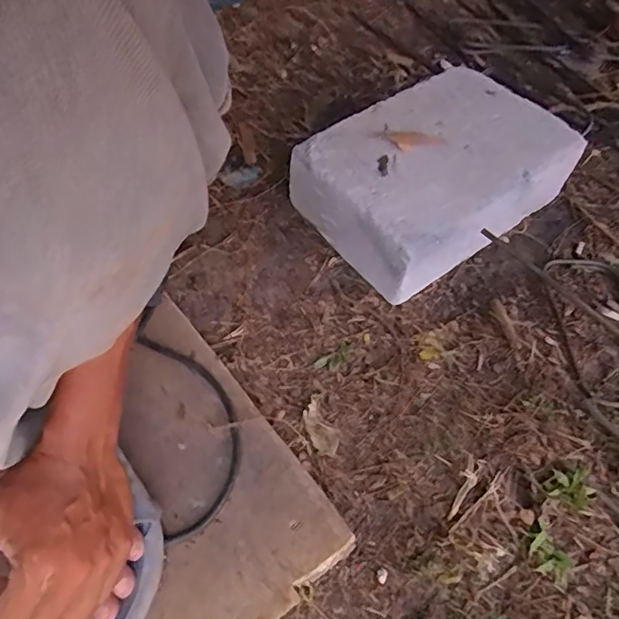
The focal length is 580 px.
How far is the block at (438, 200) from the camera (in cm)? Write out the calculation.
Endpoints: (326, 242), (532, 102)
True size: about 30.2 cm
Size in pixels = sqrt((532 - 326)^2 + (242 - 102)^2) = 249 px
Depth = focal length * true size / size in pixels = 580 * 30.2 / 249 = 70.3 cm
